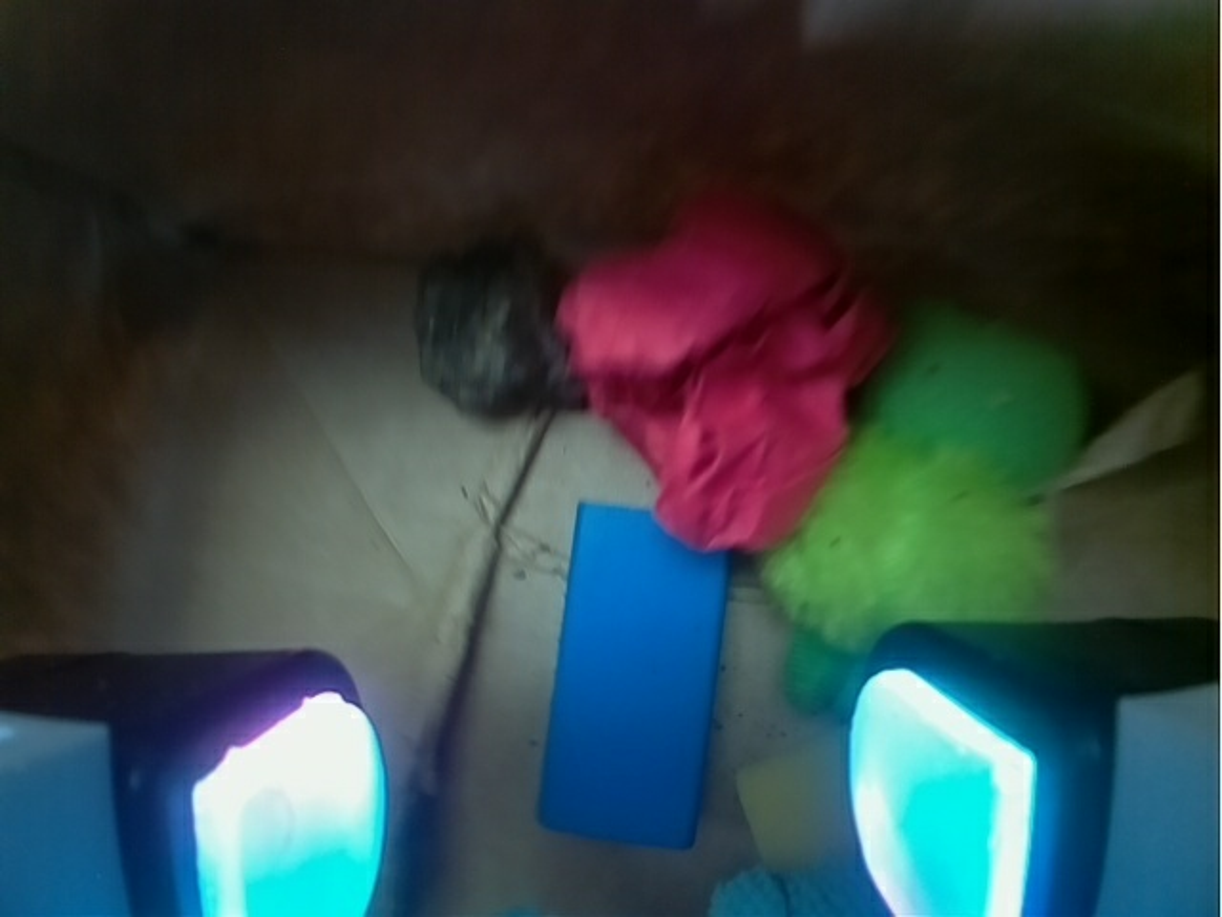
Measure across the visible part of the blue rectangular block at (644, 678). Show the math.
Real span ≈ 2.9 cm
Opposite edges: (559, 667), (717, 689)
Apparent span = √((717 − 559)² + (689 − 667)²) = 160 px
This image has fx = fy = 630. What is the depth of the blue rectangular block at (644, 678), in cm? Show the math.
Distance = focal length × real span / apparent span = 630 × 2.9 / 160 = 11.4 cm
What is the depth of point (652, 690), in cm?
11.3
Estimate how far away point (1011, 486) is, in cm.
9.1
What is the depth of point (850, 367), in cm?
9.3
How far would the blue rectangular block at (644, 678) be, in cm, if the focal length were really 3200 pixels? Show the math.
Distance = focal length × real span / apparent span = 3200 × 2.9 / 160 = 58.0 cm
